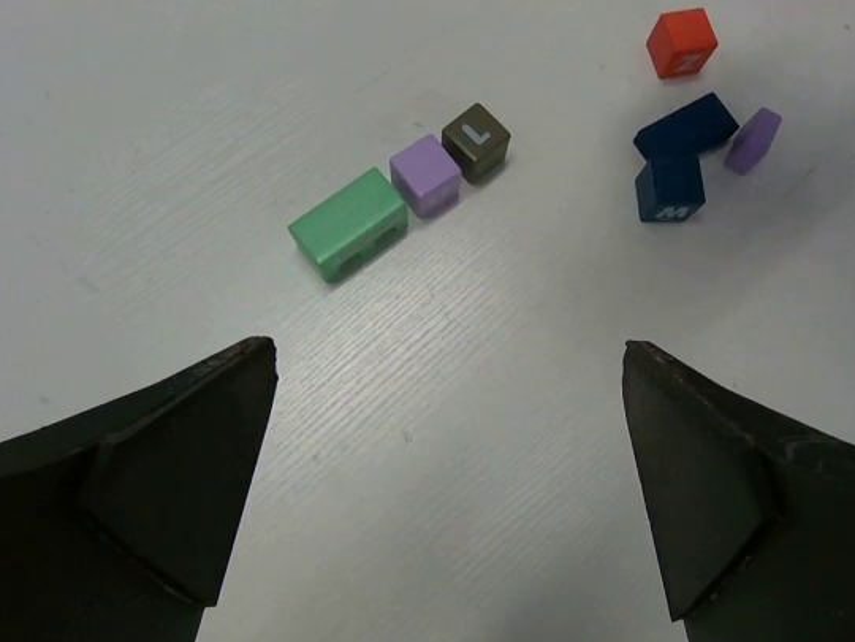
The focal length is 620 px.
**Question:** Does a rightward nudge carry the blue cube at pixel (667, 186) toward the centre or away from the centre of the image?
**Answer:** away from the centre

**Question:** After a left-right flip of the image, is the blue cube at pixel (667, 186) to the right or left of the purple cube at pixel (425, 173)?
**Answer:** left

